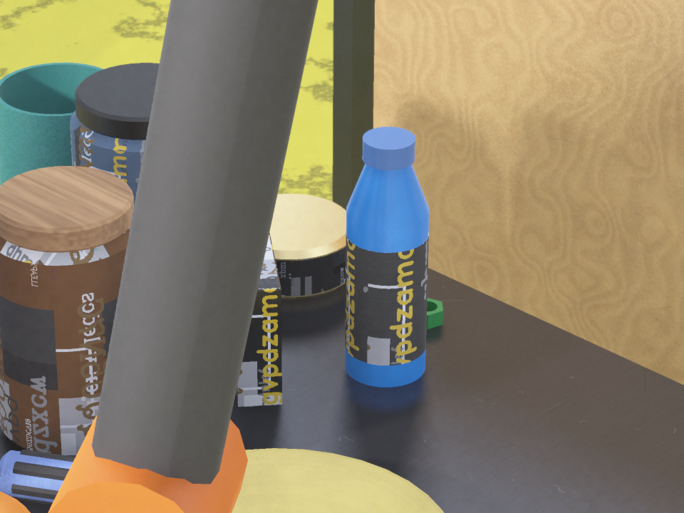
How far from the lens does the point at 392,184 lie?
4.666ft

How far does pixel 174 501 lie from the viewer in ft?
3.37

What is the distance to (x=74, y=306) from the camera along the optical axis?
1.35 meters

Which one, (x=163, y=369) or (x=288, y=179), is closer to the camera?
(x=163, y=369)

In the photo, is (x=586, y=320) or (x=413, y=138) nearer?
(x=413, y=138)

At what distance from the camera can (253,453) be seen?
1.37 meters

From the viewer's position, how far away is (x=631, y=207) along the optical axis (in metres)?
1.76

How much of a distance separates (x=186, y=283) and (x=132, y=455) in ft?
0.29

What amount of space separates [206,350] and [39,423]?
1.329 feet

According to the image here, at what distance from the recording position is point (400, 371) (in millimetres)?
1473

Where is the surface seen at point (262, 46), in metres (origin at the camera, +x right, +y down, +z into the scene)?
(-0.030, -0.078, 0.937)

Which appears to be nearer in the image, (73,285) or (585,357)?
(73,285)

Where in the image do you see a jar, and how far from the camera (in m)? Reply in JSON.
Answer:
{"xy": [58, 300], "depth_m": 1.352}

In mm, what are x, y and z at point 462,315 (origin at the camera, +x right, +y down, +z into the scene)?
(75, 36, 1552)

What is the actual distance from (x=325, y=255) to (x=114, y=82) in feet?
0.56

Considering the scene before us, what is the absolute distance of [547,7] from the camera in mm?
1754

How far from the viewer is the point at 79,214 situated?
4.431 ft

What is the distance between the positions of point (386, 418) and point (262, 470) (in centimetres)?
10.8
